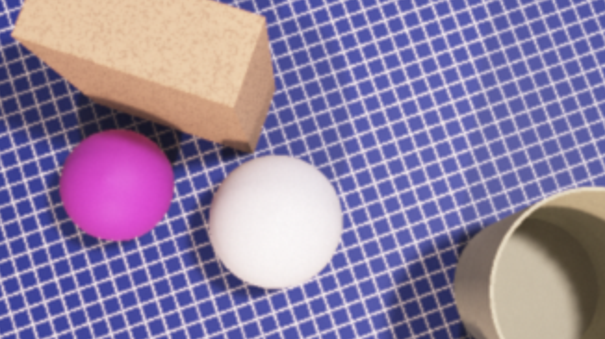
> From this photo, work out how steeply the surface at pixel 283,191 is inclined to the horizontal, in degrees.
23
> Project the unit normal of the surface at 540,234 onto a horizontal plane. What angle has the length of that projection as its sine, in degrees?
0
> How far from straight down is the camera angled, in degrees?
7
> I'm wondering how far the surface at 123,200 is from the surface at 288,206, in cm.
8
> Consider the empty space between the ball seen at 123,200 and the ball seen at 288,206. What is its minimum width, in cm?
2
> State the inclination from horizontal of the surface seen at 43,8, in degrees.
0
